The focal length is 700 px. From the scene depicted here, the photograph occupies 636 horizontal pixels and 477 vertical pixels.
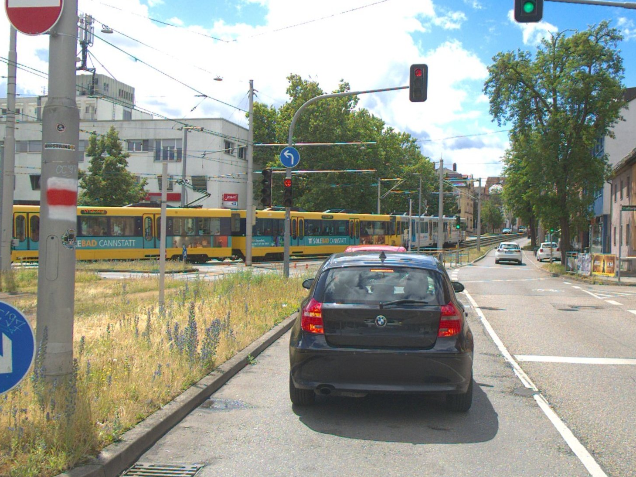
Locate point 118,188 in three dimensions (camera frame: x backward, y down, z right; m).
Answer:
(-63.14, -4.26, -17.67)

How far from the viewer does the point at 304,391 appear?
21.0 ft

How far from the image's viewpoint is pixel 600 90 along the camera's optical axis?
3637cm

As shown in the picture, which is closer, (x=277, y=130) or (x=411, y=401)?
(x=411, y=401)

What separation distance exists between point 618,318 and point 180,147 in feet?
203

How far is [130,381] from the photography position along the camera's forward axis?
638 centimetres

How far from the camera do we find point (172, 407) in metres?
6.22

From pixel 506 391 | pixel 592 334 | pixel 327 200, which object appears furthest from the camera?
pixel 327 200

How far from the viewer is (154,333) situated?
32.7 ft

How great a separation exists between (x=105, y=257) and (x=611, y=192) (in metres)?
32.6

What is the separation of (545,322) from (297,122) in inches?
2528

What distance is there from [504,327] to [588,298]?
27.6ft

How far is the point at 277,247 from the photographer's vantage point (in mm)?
49795

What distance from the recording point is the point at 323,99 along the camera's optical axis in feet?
253

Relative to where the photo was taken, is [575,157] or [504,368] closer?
[504,368]

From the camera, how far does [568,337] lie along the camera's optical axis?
1178cm

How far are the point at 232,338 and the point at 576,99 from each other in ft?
103

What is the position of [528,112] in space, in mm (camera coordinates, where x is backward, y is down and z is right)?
(-41858, -7204, 12591)

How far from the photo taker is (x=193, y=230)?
151 feet

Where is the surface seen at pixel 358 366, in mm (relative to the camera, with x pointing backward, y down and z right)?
(-6110, 1058, 353)

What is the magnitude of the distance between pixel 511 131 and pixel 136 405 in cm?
3970

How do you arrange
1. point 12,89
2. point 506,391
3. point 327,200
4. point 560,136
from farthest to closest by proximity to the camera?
point 327,200 > point 560,136 > point 12,89 > point 506,391

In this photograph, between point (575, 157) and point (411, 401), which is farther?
point (575, 157)
